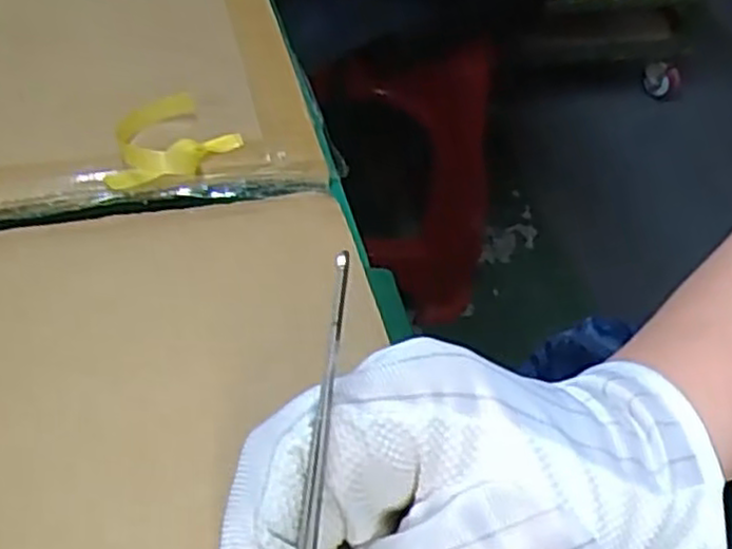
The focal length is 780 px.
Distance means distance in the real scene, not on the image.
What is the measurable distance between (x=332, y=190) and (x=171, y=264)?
0.243 feet

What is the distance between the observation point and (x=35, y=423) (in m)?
0.234

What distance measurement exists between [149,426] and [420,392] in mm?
107

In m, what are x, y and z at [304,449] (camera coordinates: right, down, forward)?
(-0.012, 0.034, 0.153)

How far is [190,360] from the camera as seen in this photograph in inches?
10.01

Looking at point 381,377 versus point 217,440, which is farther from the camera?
point 217,440

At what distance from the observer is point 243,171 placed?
0.311 meters

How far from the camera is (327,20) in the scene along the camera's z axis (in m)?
0.776

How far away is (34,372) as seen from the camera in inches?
9.67

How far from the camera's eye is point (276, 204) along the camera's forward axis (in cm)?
30.5

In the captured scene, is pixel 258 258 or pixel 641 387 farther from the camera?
pixel 258 258

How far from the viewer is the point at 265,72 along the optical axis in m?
0.351

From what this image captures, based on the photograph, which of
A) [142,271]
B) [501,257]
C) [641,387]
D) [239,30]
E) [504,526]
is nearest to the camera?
[504,526]

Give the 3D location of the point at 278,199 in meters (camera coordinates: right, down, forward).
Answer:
(-0.034, -0.030, 0.306)

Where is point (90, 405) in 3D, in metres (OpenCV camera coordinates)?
(-0.084, 0.040, 0.238)

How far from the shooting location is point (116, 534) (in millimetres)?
216

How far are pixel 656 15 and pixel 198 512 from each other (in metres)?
1.417

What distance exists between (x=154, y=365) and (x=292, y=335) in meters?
0.046

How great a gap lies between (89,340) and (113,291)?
0.021 meters

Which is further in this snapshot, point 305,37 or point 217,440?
point 305,37

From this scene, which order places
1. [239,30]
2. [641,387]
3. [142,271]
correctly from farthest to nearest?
[239,30] > [142,271] > [641,387]

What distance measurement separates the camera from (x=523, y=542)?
165 mm
